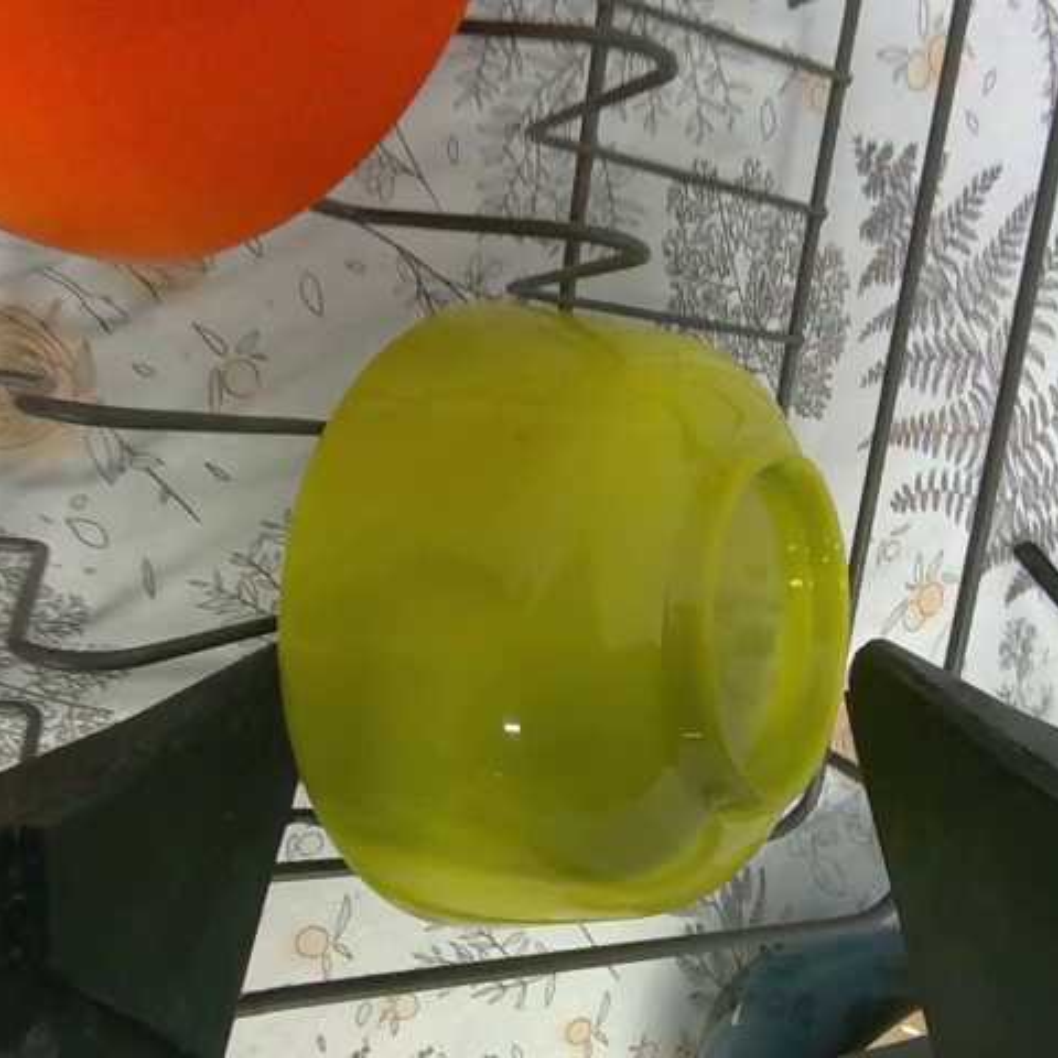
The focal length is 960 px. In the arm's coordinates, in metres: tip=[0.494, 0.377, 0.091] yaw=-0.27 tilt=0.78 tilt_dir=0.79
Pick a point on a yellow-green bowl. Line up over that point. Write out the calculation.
Yellow-green bowl: at (563, 578)
Going straight down, the gripper lands at: (576, 657)
Error right in the picture ≈ -0.009 m
Error up in the picture ≈ 0.018 m
Picture right, in the arm's axes = (cos(yaw), sin(yaw)) = (cos(-0.27), sin(-0.27)) = (0.964, -0.267)
Picture up, in the arm's axes = (-sin(yaw), cos(yaw)) = (0.267, 0.964)
Move = error right · picture right + error up · picture up = -0.009 · (0.964, -0.267) + 0.018 · (0.267, 0.964) = (-0.004, 0.020) m
Goal = tip + move = (0.494, 0.377) + (-0.004, 0.020) = (0.490, 0.397) m
Length of the move = √((-0.004)² + 0.020²) = 0.02040 m
Lined up before the move (within 0.02 m)? 0.02040 ≥ 0.02, so no
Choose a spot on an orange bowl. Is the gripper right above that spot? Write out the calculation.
Orange bowl: at (128, 126)
Going straight down, the gripper lands at: (576, 657)
Error right in the picture ≈ -0.057 m
Error up in the picture ≈ 0.072 m
Picture right, in the arm's axes = (cos(yaw), sin(yaw)) = (cos(-0.27), sin(-0.27)) = (0.964, -0.267)
Picture up, in the arm's axes = (-sin(yaw), cos(yaw)) = (0.267, 0.964)
Move = error right · picture right + error up · picture up = -0.057 · (0.964, -0.267) + 0.072 · (0.267, 0.964) = (-0.036, 0.085) m
Goal = tip + move = (0.494, 0.377) + (-0.036, 0.085) = (0.458, 0.462) m
Length of the move = √((-0.036)² + 0.085²) = 0.092 m
Lined up (within 0.02 m)? 0.092 ≥ 0.02, so no
